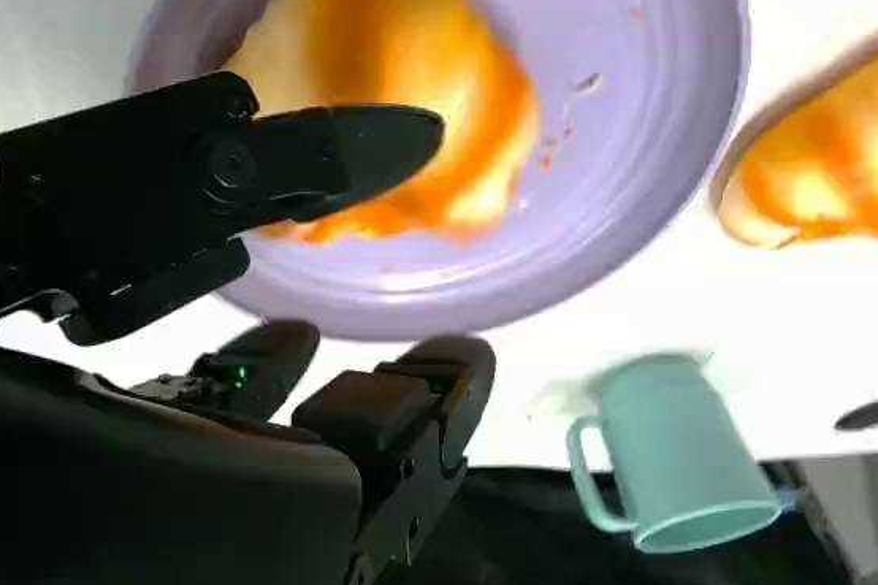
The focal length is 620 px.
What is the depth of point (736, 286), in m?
0.317
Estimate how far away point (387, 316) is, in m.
0.276
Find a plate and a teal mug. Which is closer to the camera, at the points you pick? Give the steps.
Plate: pixel (625, 27), depth ≈ 19.0 cm
Teal mug: pixel (693, 489), depth ≈ 32.3 cm
Comparison: 19.0 < 32.3
Closer: plate
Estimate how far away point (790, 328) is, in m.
0.358
